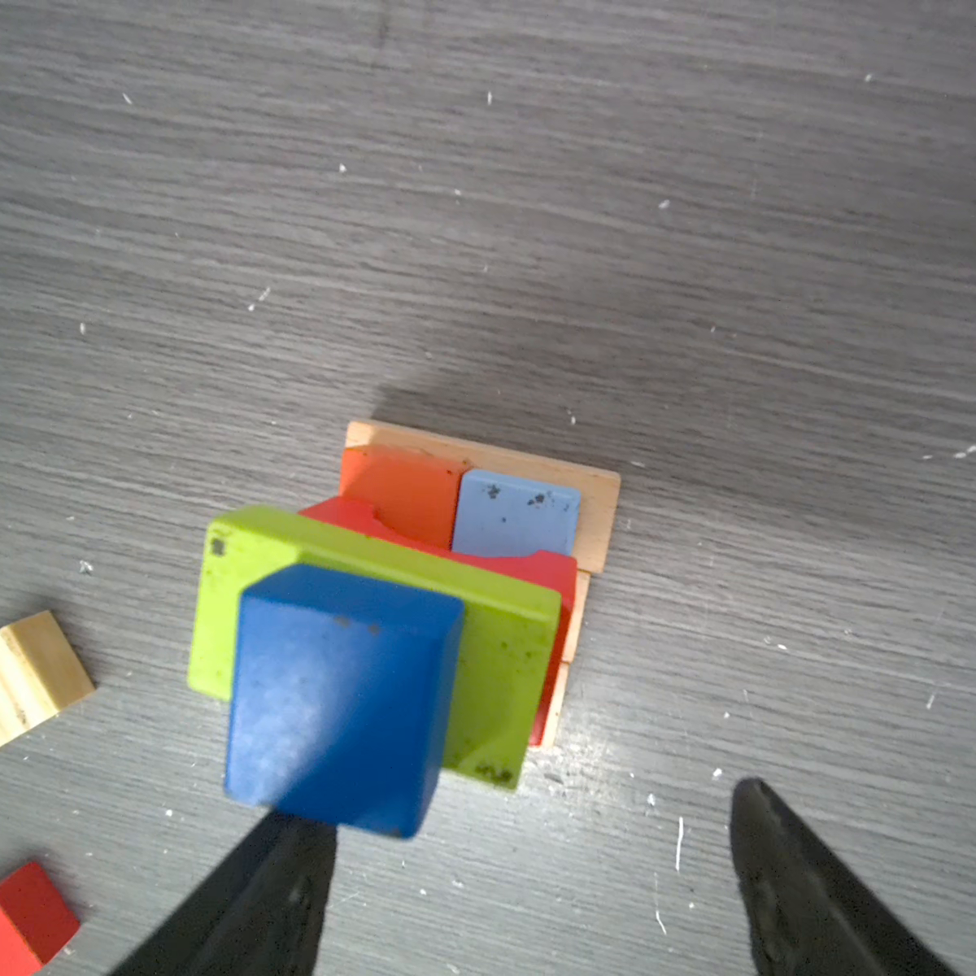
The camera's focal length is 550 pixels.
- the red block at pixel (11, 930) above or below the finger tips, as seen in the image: below
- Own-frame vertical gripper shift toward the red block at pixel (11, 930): down
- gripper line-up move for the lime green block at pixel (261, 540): left: 45 mm, up: 39 mm
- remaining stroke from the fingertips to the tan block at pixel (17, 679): 71 mm
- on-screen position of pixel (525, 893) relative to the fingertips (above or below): below
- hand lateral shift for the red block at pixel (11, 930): left: 181 mm
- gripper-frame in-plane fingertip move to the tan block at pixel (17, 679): left: 166 mm, down: 42 mm
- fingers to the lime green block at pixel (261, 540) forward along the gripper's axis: 17 mm
